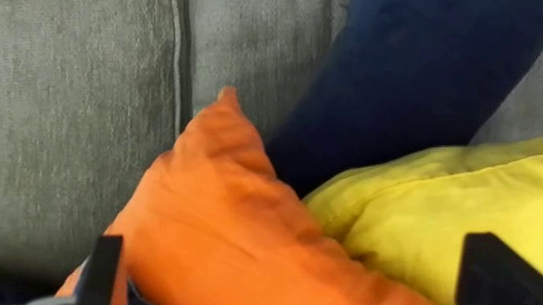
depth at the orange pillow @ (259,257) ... 492 millimetres
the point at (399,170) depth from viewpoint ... 575 millimetres
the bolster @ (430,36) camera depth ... 570 millimetres
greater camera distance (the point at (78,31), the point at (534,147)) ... the point at (78,31)
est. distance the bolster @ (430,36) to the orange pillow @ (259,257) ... 246 millimetres
